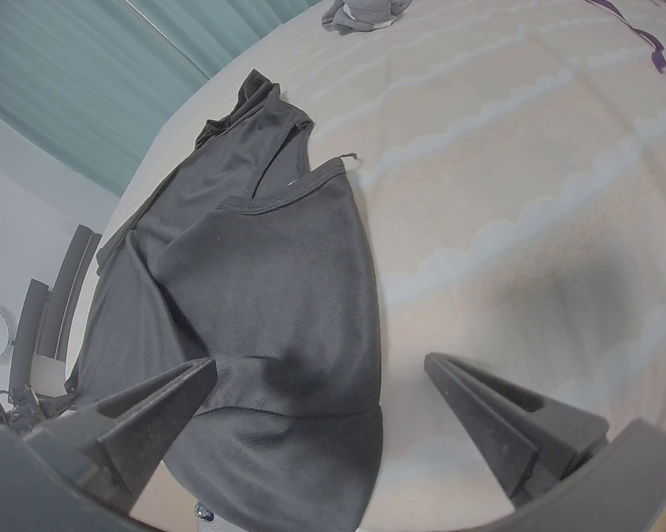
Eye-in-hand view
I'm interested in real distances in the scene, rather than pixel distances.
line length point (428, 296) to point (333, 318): 4.7 centimetres.
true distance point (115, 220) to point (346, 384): 92.3 centimetres.
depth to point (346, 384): 10.0 centimetres.
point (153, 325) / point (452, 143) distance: 29.0 centimetres.
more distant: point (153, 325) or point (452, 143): Point (153, 325).
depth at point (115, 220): 58.3 centimetres.
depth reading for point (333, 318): 11.4 centimetres.
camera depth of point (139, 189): 50.9 centimetres.
